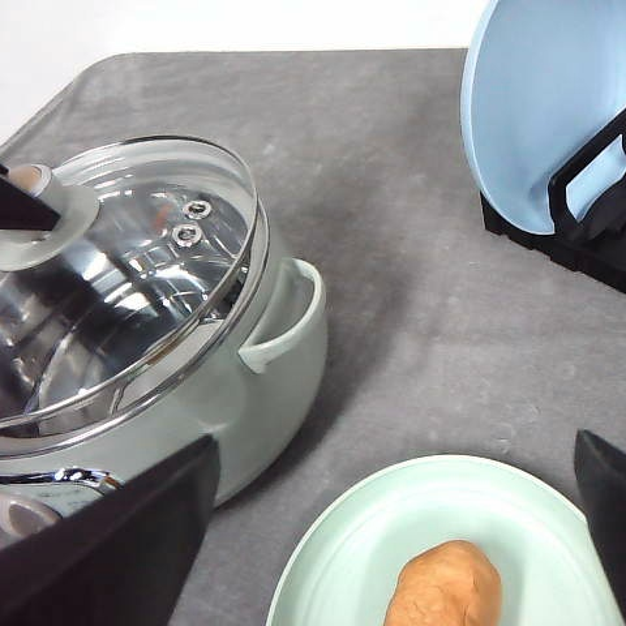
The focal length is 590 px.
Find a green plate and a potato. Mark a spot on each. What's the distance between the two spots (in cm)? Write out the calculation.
Green plate: at (360, 547), depth ≈ 36.4 cm
Potato: at (449, 587), depth ≈ 29.3 cm
Offset across the image ≈ 4.9 cm
Depth offset = 36.4 − 29.3 = 7.1 cm
Distance = √(offset across the image² + depth offset²) = √(4.9² + 7.1²) = 8.6 cm
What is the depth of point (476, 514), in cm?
36.4
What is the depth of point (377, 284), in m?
0.508
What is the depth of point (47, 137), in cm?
80.8
